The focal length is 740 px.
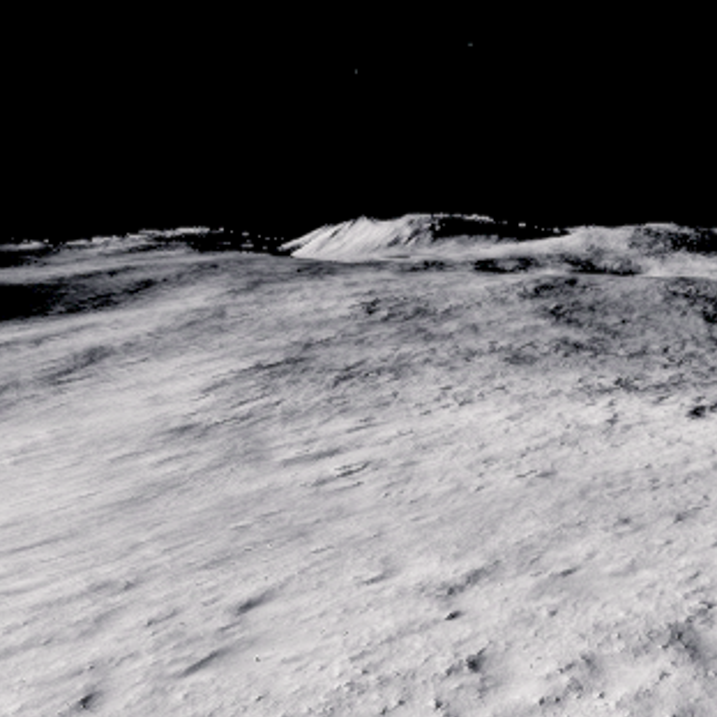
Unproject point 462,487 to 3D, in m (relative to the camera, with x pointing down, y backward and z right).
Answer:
(2.77, -17.07, 2.39)

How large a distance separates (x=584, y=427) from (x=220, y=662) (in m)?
18.0

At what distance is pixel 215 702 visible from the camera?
816cm

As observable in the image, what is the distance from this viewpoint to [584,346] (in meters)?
56.1

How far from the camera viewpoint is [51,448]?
122ft

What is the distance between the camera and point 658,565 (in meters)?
10.2

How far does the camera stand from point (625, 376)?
41.9 metres

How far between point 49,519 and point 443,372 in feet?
100

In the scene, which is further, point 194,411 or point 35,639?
point 194,411

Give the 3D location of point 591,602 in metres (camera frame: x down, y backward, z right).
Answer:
(2.86, -9.28, 2.83)

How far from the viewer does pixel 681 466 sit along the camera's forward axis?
654 inches

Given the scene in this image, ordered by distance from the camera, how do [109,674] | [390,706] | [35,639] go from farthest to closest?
1. [35,639]
2. [109,674]
3. [390,706]

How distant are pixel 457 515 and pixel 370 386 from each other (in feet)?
98.7

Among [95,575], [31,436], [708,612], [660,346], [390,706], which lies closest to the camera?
[390,706]

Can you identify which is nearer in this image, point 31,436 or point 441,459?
point 441,459

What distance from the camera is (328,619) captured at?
32.7 ft

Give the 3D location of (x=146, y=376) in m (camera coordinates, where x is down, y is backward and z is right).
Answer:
(0.97, -56.61, -15.47)

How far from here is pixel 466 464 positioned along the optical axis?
1997 cm

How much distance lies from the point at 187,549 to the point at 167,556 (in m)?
0.42

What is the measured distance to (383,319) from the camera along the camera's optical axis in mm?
75222

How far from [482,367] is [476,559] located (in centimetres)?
3780

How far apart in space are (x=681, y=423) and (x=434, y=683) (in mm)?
18609

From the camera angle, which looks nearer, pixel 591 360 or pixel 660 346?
pixel 591 360
